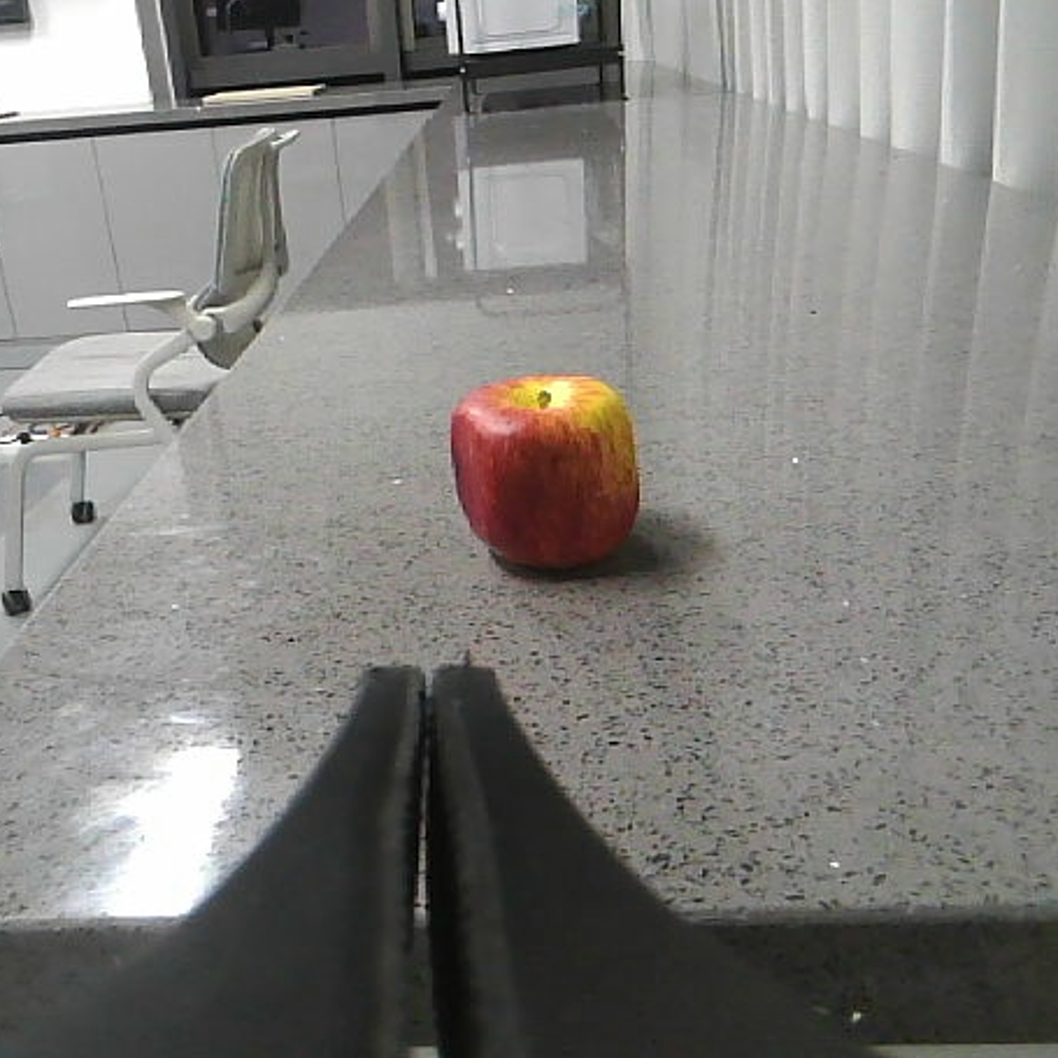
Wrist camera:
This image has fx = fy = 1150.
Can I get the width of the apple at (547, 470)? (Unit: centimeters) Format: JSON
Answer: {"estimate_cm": 6.8}
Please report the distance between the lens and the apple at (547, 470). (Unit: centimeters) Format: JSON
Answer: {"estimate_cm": 41.0}
